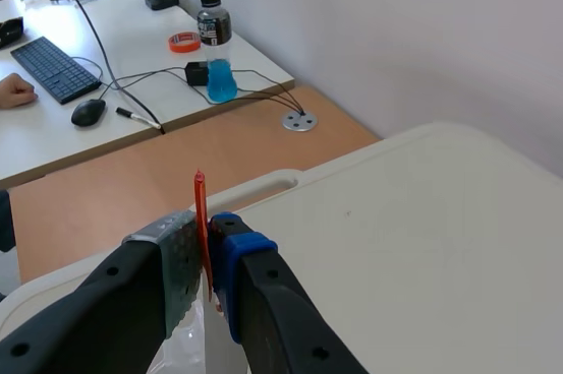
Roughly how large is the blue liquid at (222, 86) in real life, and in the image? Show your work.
True size ~ 9.1 cm
Edges: (222, 59), (222, 102)
Apparent size = 102 - 59 = 43 px
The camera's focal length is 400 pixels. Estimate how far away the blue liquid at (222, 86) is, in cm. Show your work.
Distance = focal length * true size / apparent size = 400 * 9.1 / 43 = 84.7 cm
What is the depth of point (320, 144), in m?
0.787
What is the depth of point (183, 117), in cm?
87.4
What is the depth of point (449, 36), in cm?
56.7
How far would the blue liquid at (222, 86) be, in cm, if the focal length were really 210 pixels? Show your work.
Distance = focal length * true size / apparent size = 210 * 9.1 / 43 = 44.4 cm
